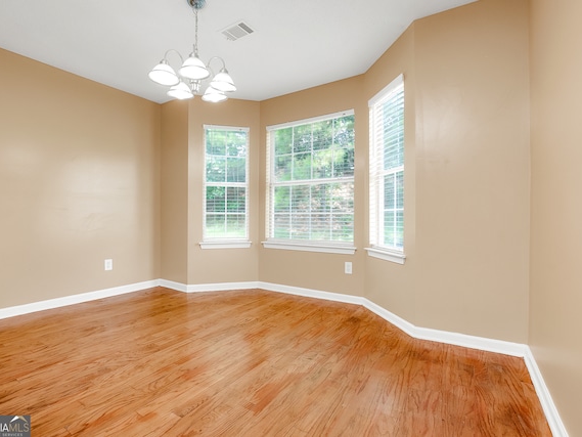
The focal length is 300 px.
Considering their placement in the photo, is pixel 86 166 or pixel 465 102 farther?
pixel 86 166

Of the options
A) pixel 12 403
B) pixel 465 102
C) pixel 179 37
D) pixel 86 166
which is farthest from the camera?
pixel 86 166

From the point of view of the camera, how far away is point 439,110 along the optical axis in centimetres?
242

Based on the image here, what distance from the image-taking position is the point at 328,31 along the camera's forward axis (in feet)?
8.65

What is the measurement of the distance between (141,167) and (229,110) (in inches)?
57.4

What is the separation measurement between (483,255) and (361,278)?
1.44 m

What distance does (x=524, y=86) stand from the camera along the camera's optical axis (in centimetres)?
213

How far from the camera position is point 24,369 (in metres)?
1.99

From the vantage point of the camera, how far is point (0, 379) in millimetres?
1869

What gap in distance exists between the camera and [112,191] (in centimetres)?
385

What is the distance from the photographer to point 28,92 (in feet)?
10.2

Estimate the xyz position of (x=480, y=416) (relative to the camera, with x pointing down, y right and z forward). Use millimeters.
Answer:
(1015, 972, 1529)

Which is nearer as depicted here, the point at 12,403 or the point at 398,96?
the point at 12,403

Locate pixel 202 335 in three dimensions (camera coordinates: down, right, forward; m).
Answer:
(1.01, -0.77, 2.58)

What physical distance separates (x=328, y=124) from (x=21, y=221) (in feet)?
11.5

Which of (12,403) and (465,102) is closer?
(12,403)

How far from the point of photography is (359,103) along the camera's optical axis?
3457 millimetres

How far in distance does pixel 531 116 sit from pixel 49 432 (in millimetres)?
3348

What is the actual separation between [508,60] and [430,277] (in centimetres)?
172

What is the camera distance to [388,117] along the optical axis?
3023 millimetres

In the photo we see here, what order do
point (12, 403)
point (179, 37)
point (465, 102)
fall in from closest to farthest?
point (12, 403) < point (465, 102) < point (179, 37)

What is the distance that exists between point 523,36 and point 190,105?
3.54 m

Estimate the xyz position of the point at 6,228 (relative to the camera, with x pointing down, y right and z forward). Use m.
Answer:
(0.10, -2.81, 2.96)
